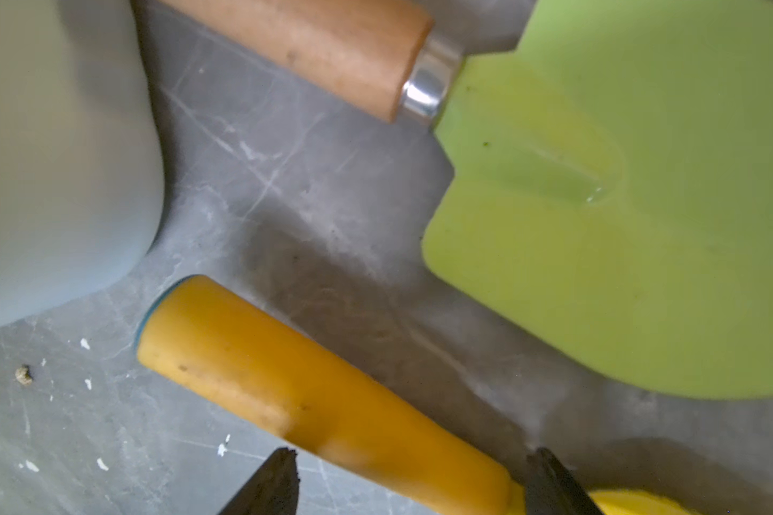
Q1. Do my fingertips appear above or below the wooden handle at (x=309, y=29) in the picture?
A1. Below.

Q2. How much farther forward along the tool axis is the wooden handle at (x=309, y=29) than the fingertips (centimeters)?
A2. About 2.1 centimeters.

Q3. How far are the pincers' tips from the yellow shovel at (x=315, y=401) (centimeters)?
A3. About 3.0 centimeters.

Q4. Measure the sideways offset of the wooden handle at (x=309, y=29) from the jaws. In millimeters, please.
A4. 19 millimeters left.

